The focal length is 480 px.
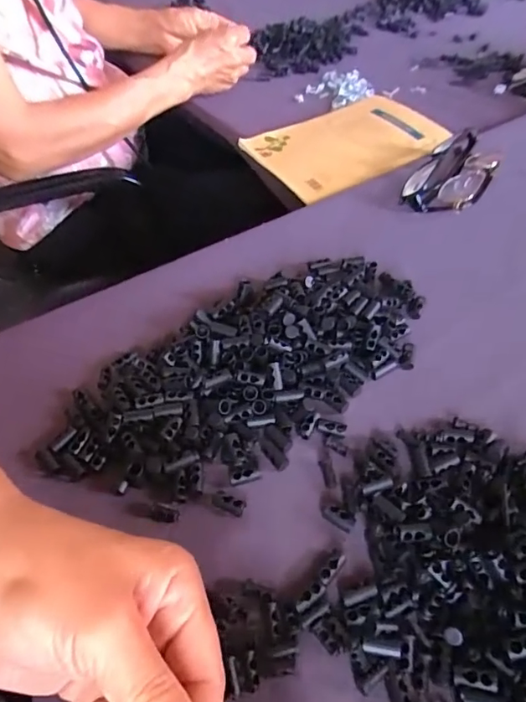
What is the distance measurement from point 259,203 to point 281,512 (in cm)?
50.4

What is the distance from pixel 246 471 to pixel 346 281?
0.17 metres

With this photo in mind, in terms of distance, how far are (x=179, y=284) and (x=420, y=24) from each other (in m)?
0.75

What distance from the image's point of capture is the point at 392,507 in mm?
262

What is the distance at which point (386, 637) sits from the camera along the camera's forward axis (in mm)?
229

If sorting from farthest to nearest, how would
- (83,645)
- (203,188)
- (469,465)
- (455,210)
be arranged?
(203,188) > (455,210) > (469,465) > (83,645)

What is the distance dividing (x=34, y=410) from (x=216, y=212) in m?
0.45

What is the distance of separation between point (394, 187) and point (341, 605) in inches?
15.10

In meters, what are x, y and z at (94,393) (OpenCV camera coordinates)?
(-0.112, 0.028, 0.318)

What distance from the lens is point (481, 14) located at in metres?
0.86

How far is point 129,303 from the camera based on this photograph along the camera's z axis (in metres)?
0.38

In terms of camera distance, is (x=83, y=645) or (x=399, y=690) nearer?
(x=83, y=645)

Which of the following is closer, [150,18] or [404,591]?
[404,591]

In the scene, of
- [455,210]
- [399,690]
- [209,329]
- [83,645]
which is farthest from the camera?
[455,210]

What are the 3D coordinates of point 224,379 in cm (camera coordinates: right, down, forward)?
(-2.5, 1.8, 30.5)

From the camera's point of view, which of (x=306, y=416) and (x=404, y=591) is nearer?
(x=404, y=591)

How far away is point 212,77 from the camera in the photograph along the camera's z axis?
2.005 feet

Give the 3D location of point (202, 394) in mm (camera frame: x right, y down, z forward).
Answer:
(-39, 28, 306)

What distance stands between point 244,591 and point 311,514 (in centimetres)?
5.5

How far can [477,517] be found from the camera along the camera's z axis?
10.14 inches

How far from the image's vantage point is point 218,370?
0.31 m

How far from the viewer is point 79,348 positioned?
0.35 meters

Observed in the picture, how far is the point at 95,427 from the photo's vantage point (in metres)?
0.30
